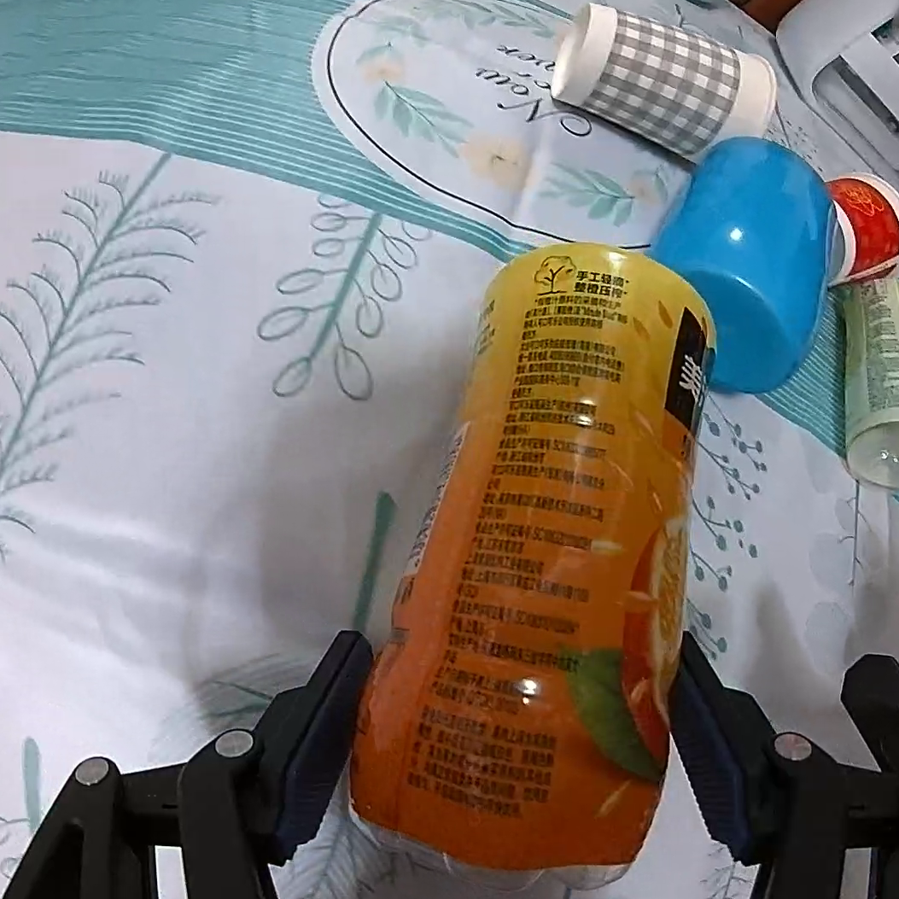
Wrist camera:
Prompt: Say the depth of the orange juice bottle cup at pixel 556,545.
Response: 8.4 centimetres.

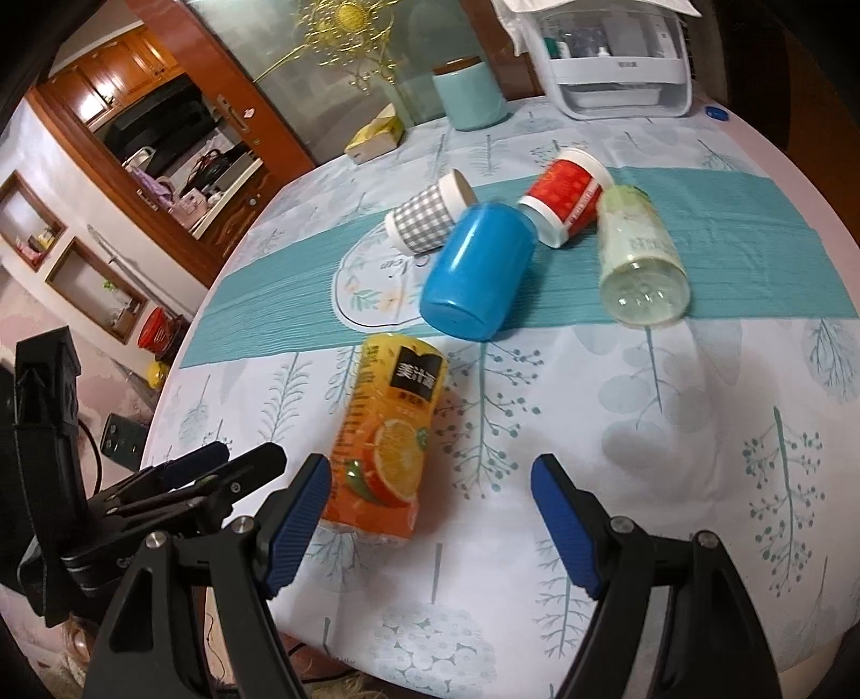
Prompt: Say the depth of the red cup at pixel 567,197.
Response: 22.5 centimetres.

